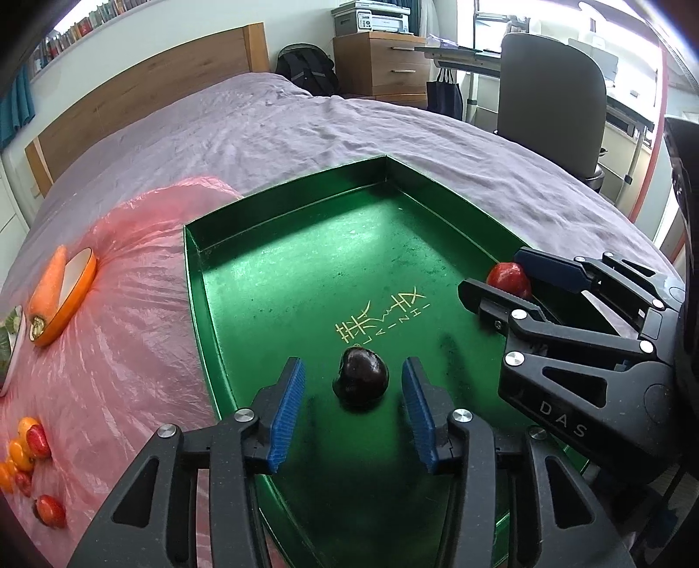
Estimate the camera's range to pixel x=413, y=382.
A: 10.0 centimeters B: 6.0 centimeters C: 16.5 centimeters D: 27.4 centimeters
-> A
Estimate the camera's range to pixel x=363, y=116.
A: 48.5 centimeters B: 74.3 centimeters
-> A
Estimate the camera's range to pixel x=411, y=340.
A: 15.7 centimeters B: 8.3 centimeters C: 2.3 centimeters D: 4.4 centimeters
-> A
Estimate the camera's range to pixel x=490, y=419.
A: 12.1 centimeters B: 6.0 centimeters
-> A
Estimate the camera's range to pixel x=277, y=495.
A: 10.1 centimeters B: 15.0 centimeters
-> A
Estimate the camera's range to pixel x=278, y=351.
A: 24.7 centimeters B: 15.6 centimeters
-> B
